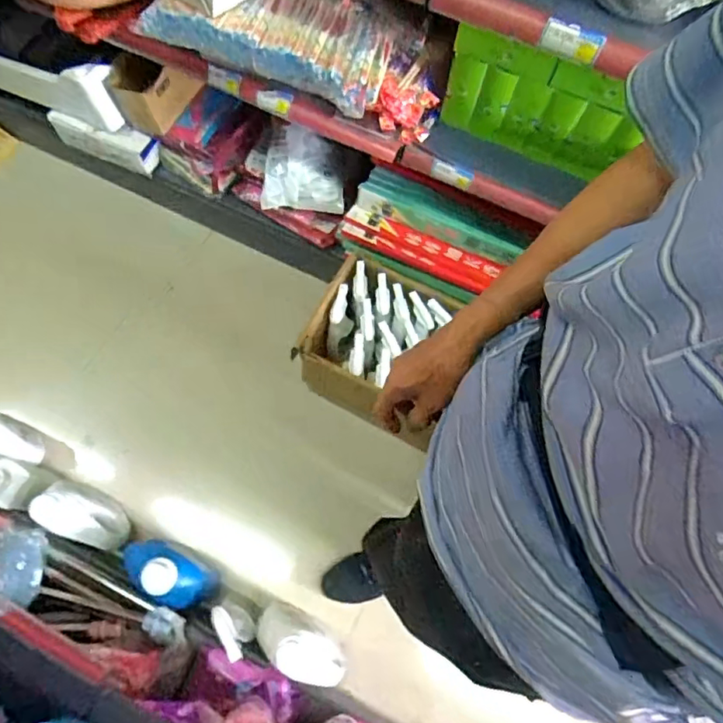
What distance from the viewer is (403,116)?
3.088 ft

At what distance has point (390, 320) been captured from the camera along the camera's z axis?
4.093 ft

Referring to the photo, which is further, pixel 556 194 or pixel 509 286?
pixel 556 194

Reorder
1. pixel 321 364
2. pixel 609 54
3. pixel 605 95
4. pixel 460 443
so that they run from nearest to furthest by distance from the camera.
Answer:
pixel 460 443
pixel 609 54
pixel 605 95
pixel 321 364

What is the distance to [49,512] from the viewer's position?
1.103 m

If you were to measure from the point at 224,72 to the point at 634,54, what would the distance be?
715 millimetres

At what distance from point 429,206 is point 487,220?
130 mm

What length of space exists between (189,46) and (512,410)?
0.890m

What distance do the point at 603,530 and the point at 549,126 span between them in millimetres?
757

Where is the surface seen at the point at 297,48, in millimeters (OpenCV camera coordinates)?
(-108, -522, 863)

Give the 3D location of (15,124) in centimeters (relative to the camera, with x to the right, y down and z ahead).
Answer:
(-103.0, -70.8, 156.1)

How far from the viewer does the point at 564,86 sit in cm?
81.6

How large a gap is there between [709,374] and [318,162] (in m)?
1.157

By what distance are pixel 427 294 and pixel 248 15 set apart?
2.148 ft

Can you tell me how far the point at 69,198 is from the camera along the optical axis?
1.707 m

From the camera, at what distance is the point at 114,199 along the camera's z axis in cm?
167.3

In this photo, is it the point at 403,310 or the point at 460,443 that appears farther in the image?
the point at 403,310

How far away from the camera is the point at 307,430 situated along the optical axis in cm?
160.1

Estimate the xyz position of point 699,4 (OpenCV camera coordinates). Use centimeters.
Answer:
(38.8, -41.1, 59.5)

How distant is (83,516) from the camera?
3.792 feet

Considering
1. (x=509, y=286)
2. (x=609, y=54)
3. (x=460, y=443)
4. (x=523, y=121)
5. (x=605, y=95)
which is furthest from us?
(x=523, y=121)

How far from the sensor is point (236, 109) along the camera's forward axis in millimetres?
1235

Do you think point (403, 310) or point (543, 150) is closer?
point (543, 150)
